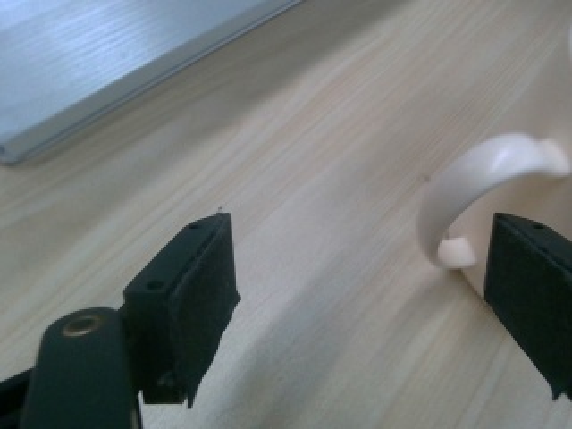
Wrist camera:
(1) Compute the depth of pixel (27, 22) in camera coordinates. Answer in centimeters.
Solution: Roughly 20.7 cm from the viewpoint.
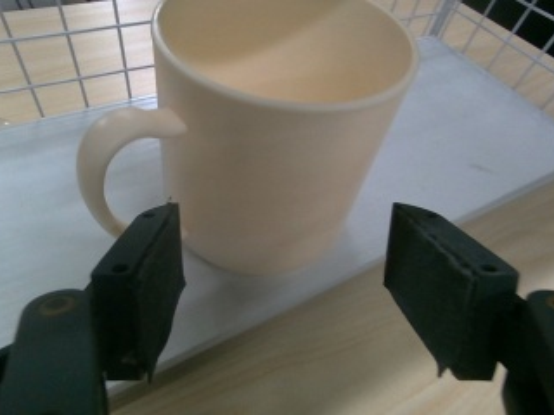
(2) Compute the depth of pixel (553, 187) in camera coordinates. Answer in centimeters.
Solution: Roughly 26.1 cm from the viewpoint.
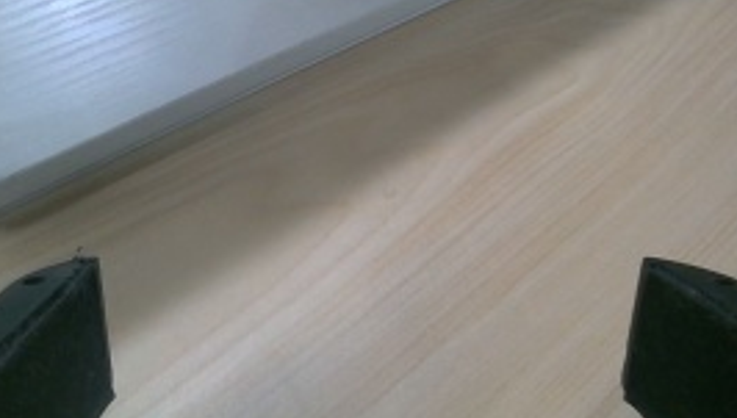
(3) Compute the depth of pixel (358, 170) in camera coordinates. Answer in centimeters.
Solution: Roughly 18.7 cm from the viewpoint.
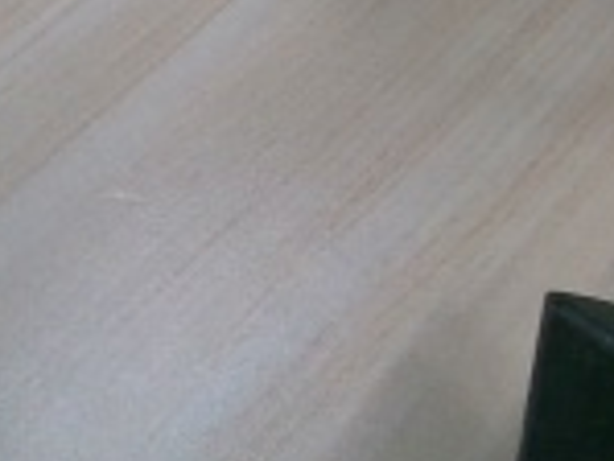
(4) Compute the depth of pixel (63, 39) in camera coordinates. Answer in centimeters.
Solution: Roughly 13.4 cm from the viewpoint.
